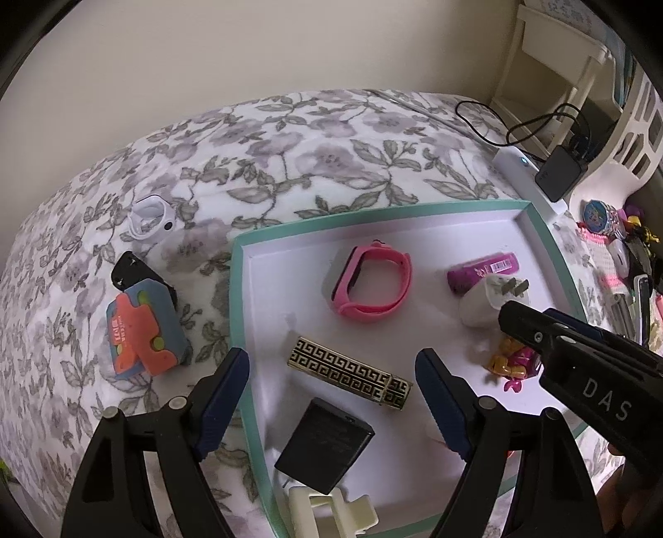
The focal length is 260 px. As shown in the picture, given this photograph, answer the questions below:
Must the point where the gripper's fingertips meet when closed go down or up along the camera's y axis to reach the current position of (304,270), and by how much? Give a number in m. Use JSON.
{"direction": "up", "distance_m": 0.046}

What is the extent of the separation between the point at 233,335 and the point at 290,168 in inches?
7.30

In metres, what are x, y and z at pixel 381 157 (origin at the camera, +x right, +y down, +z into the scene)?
(0.057, -0.142, 0.257)

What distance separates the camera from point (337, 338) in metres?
0.178

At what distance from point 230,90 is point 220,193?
25.4cm

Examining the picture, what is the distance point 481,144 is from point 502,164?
0.180 ft

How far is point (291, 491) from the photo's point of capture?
0.113 meters

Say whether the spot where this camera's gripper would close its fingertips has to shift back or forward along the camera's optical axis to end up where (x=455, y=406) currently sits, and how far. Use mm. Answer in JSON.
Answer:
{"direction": "back", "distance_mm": 57}

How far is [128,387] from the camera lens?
0.159 m

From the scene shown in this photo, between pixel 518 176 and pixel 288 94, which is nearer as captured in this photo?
pixel 518 176

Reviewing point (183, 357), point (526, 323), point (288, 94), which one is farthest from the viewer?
point (288, 94)

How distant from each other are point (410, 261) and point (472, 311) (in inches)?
2.38

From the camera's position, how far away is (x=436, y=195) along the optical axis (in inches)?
9.26

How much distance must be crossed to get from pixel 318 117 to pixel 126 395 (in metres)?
0.395

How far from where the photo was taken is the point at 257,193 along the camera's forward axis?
0.230 metres

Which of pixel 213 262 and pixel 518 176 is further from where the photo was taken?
pixel 518 176

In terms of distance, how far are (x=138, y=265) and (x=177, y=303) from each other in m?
0.051

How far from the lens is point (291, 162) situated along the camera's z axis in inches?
10.03

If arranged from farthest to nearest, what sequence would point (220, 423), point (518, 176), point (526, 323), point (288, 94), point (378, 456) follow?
point (288, 94), point (518, 176), point (378, 456), point (526, 323), point (220, 423)

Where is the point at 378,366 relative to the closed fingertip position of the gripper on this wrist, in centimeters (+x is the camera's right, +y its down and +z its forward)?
(3.4, 2.2, 3.8)

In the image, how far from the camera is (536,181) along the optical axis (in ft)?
0.702

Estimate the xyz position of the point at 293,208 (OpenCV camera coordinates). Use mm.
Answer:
(-34, -70, 227)

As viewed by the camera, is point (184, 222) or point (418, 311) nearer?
point (418, 311)

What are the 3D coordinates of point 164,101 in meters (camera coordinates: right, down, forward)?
(-0.294, -0.325, 0.289)

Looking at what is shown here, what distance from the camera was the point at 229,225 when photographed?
220mm

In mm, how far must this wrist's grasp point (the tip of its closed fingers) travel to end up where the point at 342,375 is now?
31

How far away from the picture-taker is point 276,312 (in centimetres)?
18.6
